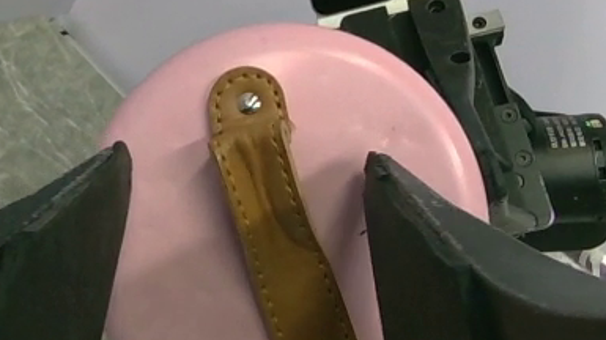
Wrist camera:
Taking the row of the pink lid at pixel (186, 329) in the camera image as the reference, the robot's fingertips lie above it.
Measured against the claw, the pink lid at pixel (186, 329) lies left.
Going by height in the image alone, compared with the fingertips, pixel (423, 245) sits lower.
